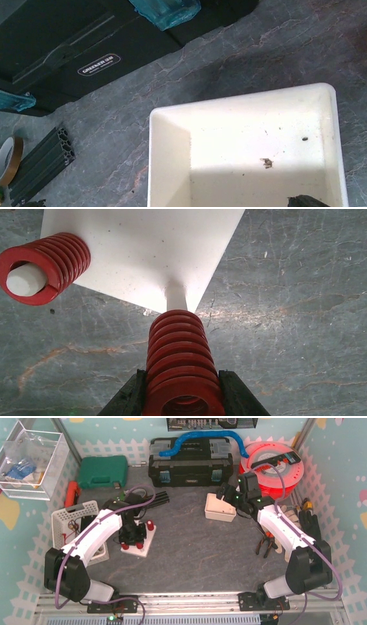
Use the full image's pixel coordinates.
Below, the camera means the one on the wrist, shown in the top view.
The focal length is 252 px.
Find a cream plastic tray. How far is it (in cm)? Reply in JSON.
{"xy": [169, 165], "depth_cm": 24.3}
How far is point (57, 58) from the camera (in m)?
0.27
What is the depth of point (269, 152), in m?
0.24
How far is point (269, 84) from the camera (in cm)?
25.1
